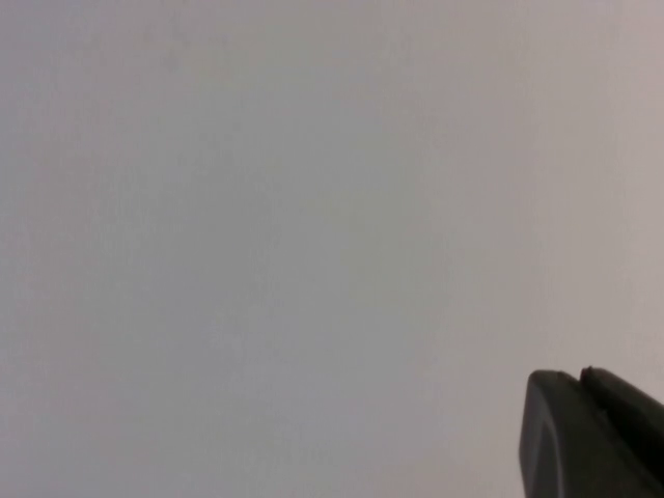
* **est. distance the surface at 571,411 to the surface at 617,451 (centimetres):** 1
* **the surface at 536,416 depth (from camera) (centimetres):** 11
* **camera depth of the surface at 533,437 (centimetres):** 11
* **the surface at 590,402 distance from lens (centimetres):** 10
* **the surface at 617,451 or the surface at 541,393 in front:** surface at 617,451
